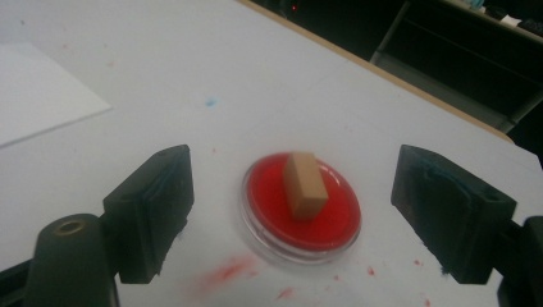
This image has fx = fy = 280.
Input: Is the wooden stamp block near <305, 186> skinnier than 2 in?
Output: Yes.
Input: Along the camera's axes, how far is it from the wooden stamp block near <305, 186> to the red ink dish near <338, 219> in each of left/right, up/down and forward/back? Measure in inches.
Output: Right: 0.9 in / down: 0.9 in / forward: 0.7 in.
